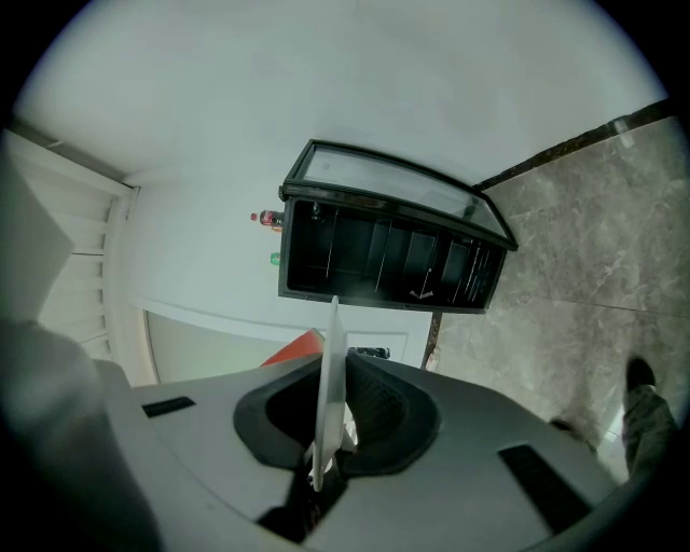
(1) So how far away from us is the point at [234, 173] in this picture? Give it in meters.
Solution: 0.738
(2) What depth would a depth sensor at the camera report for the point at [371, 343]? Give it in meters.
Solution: 1.035
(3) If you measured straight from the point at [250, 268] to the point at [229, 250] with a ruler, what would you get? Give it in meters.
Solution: 0.171
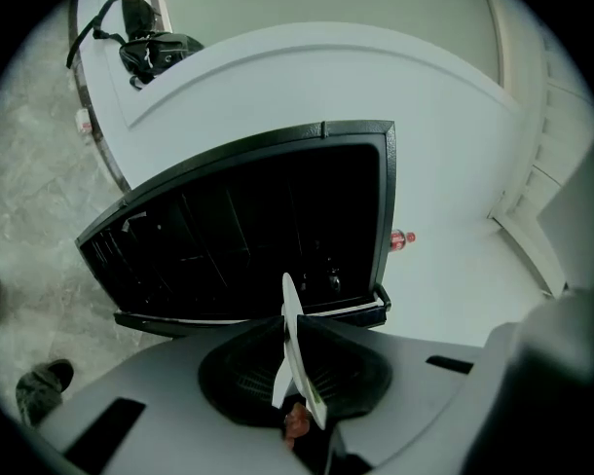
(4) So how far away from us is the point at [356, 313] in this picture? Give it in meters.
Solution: 0.299
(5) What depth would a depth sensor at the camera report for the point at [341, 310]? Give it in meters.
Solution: 0.320
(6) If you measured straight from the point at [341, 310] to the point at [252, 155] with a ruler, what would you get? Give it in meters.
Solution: 0.357
